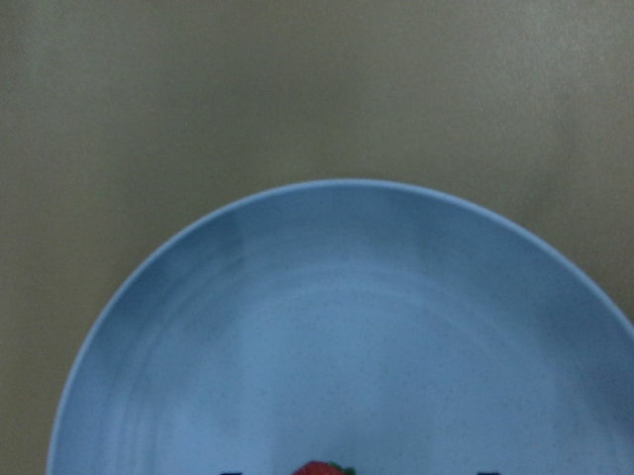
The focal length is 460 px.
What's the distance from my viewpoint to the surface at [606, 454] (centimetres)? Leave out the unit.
15.5

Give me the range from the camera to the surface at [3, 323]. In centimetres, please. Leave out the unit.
22.3

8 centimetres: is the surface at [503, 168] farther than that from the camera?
yes

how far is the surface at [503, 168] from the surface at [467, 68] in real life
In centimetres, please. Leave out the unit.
4.6

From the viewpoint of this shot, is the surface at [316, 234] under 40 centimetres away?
yes

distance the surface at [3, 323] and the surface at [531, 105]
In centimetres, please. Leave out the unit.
26.1

